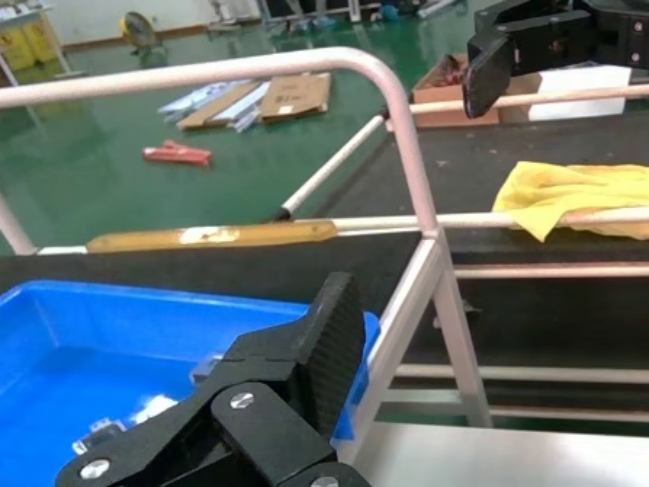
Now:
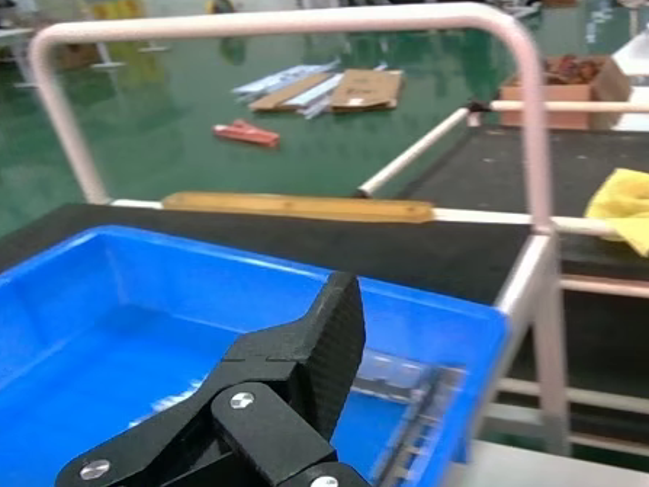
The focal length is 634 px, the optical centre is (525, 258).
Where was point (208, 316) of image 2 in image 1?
[134, 347]
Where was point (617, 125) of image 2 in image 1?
[528, 116]
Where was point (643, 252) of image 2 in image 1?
[541, 238]
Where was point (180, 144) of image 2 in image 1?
[111, 171]
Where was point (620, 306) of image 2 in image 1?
[544, 285]
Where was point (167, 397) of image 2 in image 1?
[104, 420]
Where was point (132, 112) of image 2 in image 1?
[56, 143]
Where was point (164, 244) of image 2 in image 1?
[86, 292]
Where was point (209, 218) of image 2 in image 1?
[133, 257]
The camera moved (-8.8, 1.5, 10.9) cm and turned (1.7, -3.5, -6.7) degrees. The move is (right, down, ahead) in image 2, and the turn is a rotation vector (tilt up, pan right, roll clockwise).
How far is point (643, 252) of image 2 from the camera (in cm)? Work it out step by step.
Same point in image 1: (541, 238)
Lens distortion: small
Corrected for the turn = (541, 238) rotated by (-1.7, 3.5, 6.7) degrees = (581, 261)
Shift in x = 581 - 643 = -62 px
Pixels from centre = 581 - 525 = 56 px
Depth = (focal length × move right - pixels from centre × move ahead) / shift = (634 × (-8.8) - 56 × 10.9) / (-62) = (-5579.2 - 610.4) / (-62) = -6189.6 / (-62) = 99.8 cm
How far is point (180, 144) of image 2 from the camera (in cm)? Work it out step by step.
Same point in image 1: (111, 171)
Lens distortion: small
Corrected for the turn = (111, 171) rotated by (-1.7, 3.5, 6.7) degrees = (177, 149)
Shift in y = 149 - 144 = 5 px, too small to triangulate
Depth ≈ 449.4 cm
